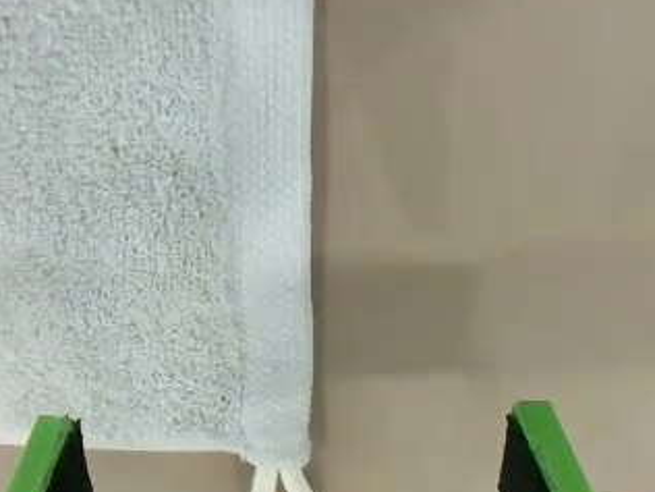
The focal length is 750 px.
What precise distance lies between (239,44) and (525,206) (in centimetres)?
7.3

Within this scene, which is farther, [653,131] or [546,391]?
[546,391]

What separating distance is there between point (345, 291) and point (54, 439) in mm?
76

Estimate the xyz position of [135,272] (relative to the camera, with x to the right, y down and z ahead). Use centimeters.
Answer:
(-4.4, 0.6, 17.0)

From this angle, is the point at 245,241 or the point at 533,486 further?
the point at 245,241

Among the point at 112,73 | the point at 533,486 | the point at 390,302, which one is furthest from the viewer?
the point at 390,302

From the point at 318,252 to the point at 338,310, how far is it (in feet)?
0.05

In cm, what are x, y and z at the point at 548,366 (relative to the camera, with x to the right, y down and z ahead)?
(5.6, 3.1, 18.5)

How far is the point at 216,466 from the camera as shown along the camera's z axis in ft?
0.63

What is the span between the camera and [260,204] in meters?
0.17

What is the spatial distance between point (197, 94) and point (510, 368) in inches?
3.98

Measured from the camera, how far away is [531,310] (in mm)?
179

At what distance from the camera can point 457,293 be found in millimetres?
176

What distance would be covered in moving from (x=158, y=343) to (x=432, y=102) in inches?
3.37

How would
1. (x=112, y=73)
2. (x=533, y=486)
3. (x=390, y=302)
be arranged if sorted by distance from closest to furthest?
(x=533, y=486), (x=112, y=73), (x=390, y=302)

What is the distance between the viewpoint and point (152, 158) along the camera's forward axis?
0.16 metres

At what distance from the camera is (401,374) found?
0.18 meters

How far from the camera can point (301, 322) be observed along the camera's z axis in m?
0.18

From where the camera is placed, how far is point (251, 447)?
0.624ft

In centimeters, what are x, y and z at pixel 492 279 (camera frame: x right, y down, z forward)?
(3.9, 0.8, 17.5)

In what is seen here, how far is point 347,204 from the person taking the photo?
16.6 cm

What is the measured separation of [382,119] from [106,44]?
0.200 ft

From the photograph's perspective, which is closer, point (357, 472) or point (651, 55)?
point (651, 55)
